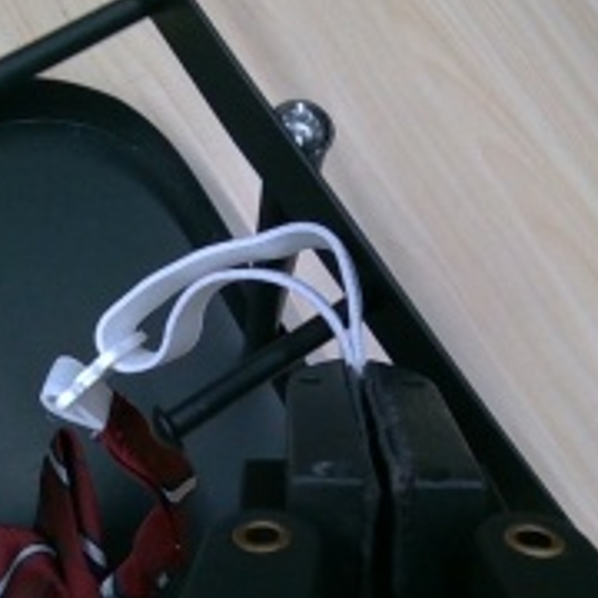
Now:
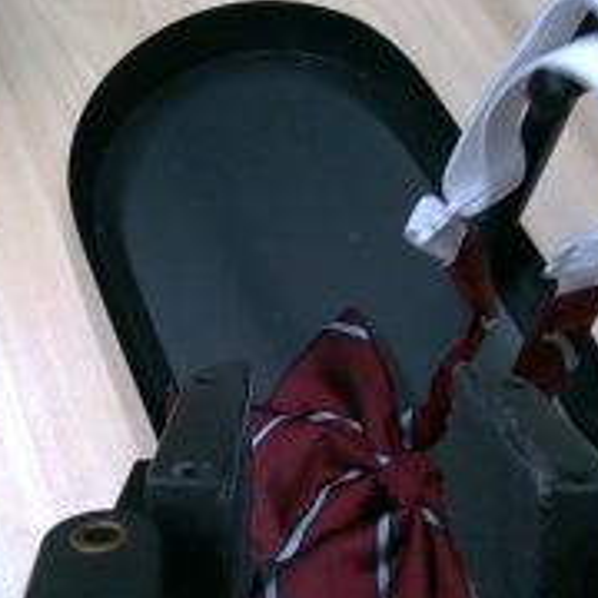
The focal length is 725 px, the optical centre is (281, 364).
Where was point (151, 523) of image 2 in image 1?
on the gripper
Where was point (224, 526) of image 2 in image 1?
on the gripper
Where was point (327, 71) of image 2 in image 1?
[96, 141]
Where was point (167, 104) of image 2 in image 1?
out of view
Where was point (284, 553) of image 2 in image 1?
out of view
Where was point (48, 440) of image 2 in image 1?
out of view
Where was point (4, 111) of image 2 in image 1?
out of view
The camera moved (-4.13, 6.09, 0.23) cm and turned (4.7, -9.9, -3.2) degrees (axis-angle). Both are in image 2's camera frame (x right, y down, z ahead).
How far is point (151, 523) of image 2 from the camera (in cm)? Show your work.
Same point in image 1: it moves with the camera, so can't triangulate
Depth by eye ≈ 7.1 cm
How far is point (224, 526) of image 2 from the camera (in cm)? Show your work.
Same point in image 1: it moves with the camera, so can't triangulate
Depth by eye ≈ 7.3 cm
